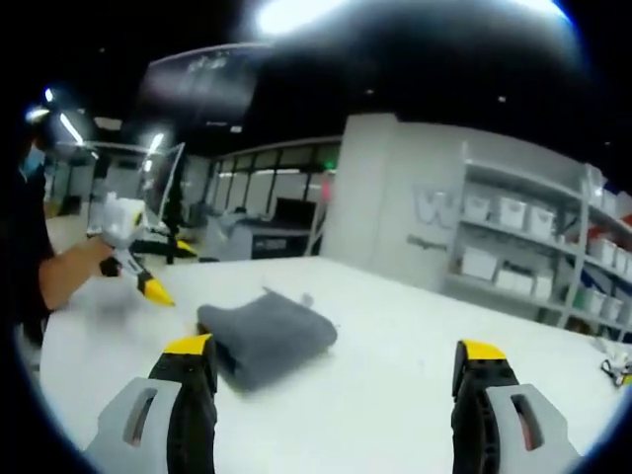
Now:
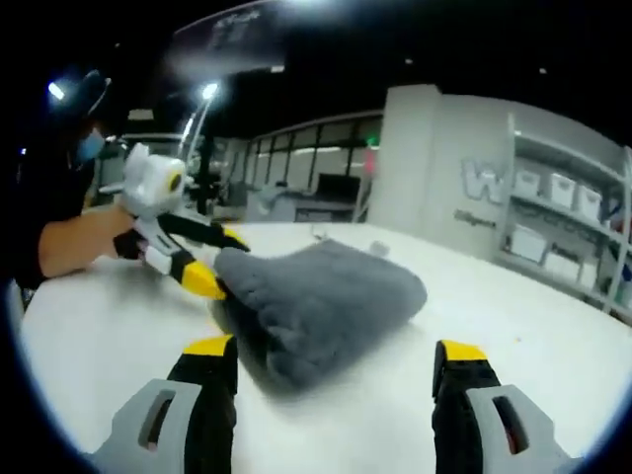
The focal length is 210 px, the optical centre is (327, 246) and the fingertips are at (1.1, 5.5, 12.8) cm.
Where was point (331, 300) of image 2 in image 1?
[268, 337]
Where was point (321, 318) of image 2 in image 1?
[262, 349]
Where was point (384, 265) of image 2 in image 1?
[306, 313]
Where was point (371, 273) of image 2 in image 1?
[296, 320]
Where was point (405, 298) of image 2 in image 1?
[315, 338]
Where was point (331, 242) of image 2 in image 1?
[273, 294]
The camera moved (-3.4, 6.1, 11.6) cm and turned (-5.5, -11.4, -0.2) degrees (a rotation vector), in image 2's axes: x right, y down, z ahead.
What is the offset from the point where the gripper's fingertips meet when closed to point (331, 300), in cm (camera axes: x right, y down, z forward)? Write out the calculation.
Same point in image 1: (268, 337)
Lens distortion: too large to triangulate
Depth: about 14.8 cm
Right of the camera = (x - centre x) * depth / focal length = (331 - 327) * 14.8 / 210 = 0.3 cm
Down from the camera = (y - centre y) * depth / focal length = (300 - 246) * 14.8 / 210 = 3.8 cm
From the fingertips = (right, down, depth) - fingertips = (0.3, 3.8, 14.8) - (1.1, 5.5, 12.8) = (-0.8, -1.7, 2.0) cm
Between the fingers? no
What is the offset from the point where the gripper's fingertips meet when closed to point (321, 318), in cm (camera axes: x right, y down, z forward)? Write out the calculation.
Same point in image 1: (262, 349)
Lens distortion: too large to triangulate
Depth: about 13.4 cm
Right of the camera: about -0.4 cm
Down from the camera: about 4.8 cm
From the fingertips = (right, down, depth) - fingertips = (-0.4, 4.8, 13.4) - (1.1, 5.5, 12.8) = (-1.5, -0.7, 0.6) cm
Between the fingers? maybe
